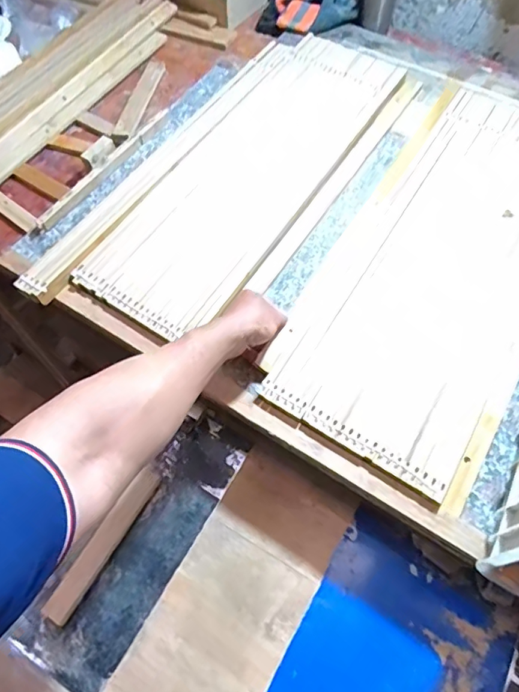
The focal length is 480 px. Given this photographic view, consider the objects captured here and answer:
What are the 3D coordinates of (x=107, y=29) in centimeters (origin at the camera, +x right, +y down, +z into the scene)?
(-31.1, -64.7, 98.0)

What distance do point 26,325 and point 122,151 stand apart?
2.793 feet

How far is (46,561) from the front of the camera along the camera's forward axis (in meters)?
0.279

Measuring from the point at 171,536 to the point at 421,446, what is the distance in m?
0.346

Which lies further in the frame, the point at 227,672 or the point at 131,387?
the point at 227,672

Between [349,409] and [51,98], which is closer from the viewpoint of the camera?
[349,409]

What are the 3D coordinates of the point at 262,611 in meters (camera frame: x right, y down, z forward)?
(0.003, 0.332, 0.600)

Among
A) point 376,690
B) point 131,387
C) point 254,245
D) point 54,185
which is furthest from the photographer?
point 54,185

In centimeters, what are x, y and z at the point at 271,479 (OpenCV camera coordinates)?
(1.6, 18.8, 67.4)

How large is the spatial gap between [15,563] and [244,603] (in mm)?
426

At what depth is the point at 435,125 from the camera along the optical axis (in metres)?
0.833

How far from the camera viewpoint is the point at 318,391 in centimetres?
60.6

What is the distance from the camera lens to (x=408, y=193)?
757 mm

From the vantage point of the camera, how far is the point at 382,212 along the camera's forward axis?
0.740 meters

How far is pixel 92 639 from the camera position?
0.586 m

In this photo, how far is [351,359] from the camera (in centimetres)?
62.5

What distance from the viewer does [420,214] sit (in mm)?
736

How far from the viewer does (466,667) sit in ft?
1.870

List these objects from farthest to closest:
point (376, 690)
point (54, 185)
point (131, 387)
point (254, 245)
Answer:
point (54, 185), point (254, 245), point (376, 690), point (131, 387)

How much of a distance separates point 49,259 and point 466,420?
0.603 meters

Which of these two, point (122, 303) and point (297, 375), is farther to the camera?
point (122, 303)

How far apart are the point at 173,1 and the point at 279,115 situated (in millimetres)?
443

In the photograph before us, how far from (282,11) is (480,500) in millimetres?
1011
